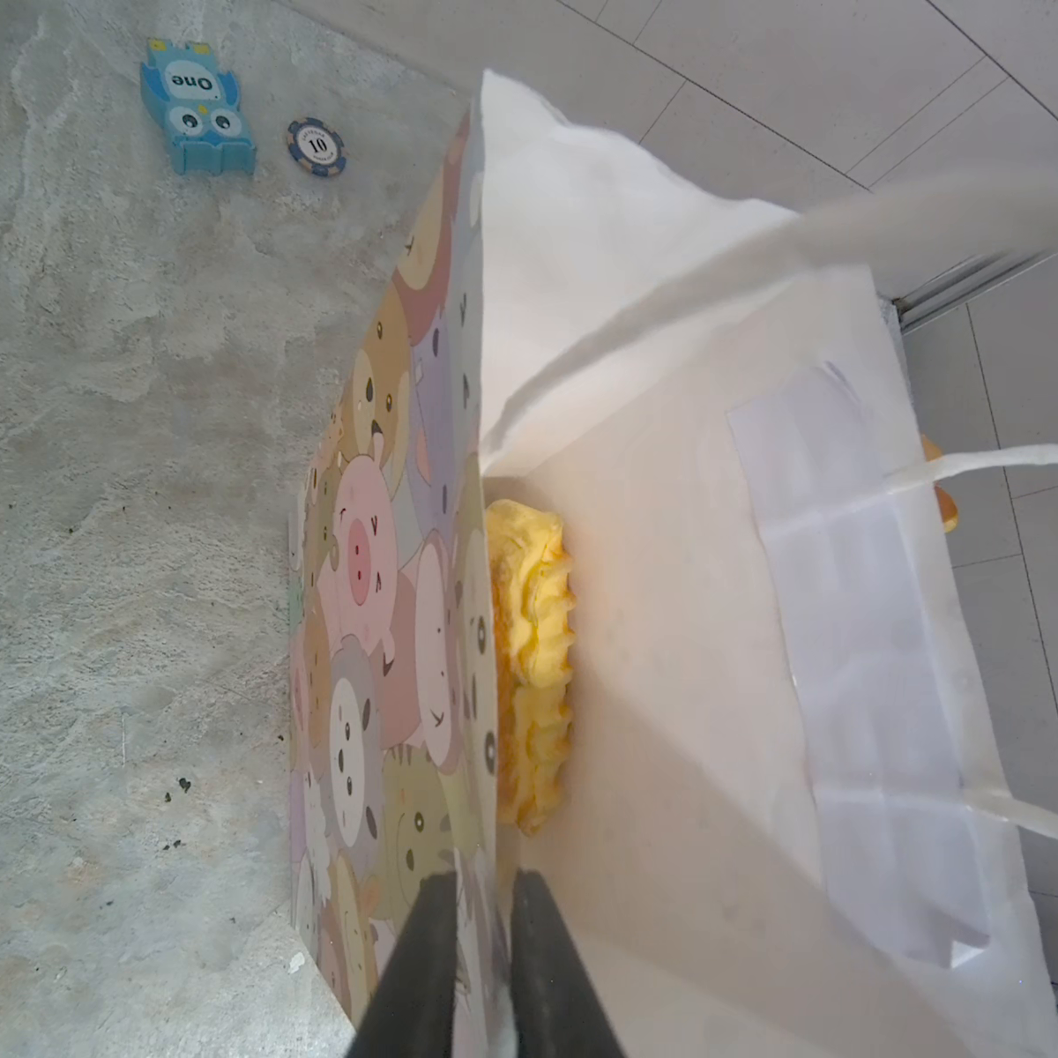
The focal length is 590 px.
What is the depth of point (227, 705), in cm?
30.7
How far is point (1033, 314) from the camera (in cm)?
72.7
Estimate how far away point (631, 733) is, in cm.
25.0
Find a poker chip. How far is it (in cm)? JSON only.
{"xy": [315, 145], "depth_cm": 39.8}
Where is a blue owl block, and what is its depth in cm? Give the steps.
Location: (191, 93)
Opposite edges: (154, 118), (239, 95)
Span in the image = sqrt((239 - 154)^2 + (118 - 95)^2) = 88 px
True span: about 5.2 cm
Distance = focal length * true span / span in the image = 590 * 5.2 / 88 = 34.9 cm
